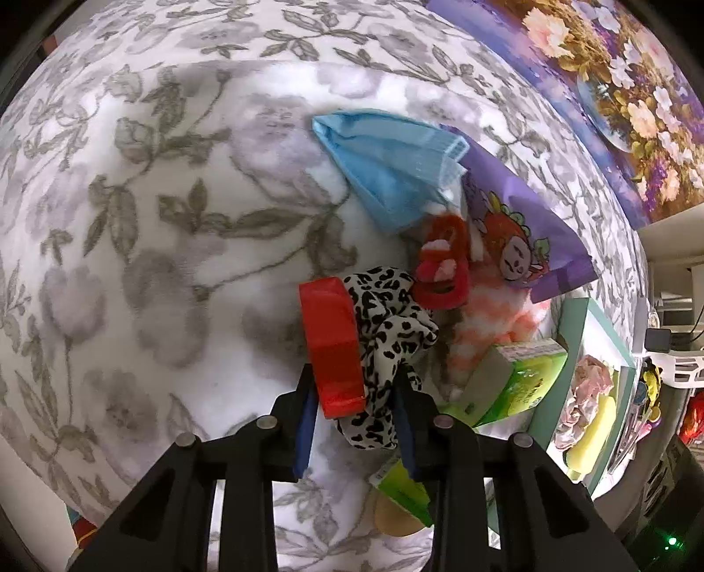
Work out how far pixel [212, 484] is from pixel [122, 366]. (Unit: cm) Roughly 9.3 centimetres
Of the two, pixel [444, 344] and pixel [212, 484], which one is farther back? Pixel [444, 344]
In the actual world, pixel [330, 533] is how far from pixel [444, 344]? (Unit: cm) Roughly 14.9 centimetres
What distance is there between pixel [196, 370] and pixel [565, 423]? (Unit: cm) Roughly 29.9 centimetres
Find out if pixel [181, 141] is farther than 30 centimetres from the camera
Yes or no? No
